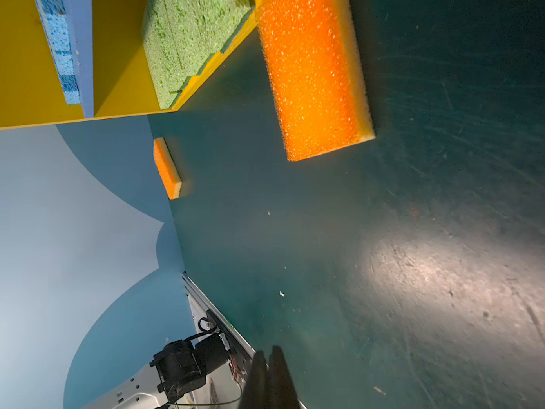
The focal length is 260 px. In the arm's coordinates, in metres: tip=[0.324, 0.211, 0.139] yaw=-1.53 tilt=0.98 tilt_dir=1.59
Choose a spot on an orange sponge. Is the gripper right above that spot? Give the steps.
Orange sponge: at (306, 29)
Where the gripper would land: (436, 245)
Error right in the image: about -0.100 m
Error up in the image: about 0.112 m
Image right, in the arm's axes = (cos(yaw), sin(yaw)) = (cos(-1.53), sin(-1.53)) = (0.041, -0.999)
Image up, in the arm's axes = (-sin(yaw), cos(yaw)) = (0.999, 0.041)
Move = error right * image right + error up * image up = -0.100 * (0.041, -0.999) + 0.112 * (0.999, 0.041) = (0.108, 0.104) m
Target = tip + move = (0.324, 0.211) + (0.108, 0.104) = (0.432, 0.315) m
Length of the move = sqrt(0.108^2 + 0.104^2) = 0.150 m
Lined up (within 0.02 m)? 0.150 >= 0.02, so no
